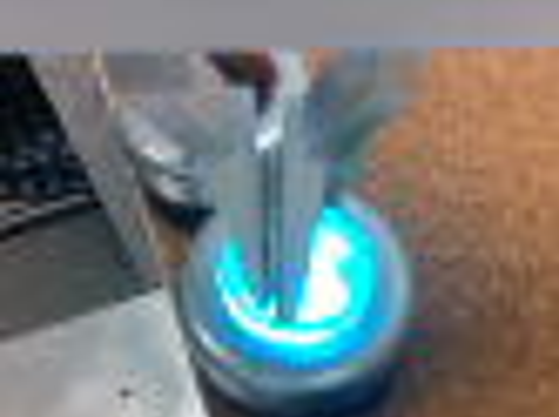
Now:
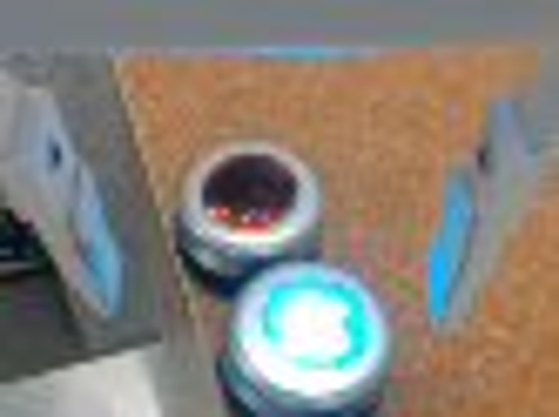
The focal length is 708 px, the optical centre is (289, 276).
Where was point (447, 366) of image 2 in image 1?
[498, 312]
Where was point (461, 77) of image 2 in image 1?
out of view
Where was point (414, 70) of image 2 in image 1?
out of view
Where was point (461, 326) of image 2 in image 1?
[516, 255]
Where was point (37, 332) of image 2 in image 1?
[91, 268]
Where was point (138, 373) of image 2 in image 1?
[170, 312]
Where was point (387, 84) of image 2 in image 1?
out of view
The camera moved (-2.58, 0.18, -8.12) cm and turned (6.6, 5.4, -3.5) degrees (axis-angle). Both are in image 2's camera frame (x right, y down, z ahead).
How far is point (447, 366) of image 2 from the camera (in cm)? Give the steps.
In image 1: (498, 312)
Lens distortion: small
With the camera's turn undone = (498, 312) rotated by (-6.6, -5.4, 3.5) degrees = (424, 403)
Shift in y = 403 - 366 = 37 px
Pixels from centre = 403 - 276 = 127 px
Depth = (focal length × move down - pixels from centre × move ahead) / shift = (708 × 0.18 - 127 × (-8.12)) / 37 = (127.44 - (-1031.24)) / 37 = 1158.68 / 37 = 31.3 cm
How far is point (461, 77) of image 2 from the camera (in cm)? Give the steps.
In image 1: out of view, so can't triangulate
Depth ≈ 42.3 cm
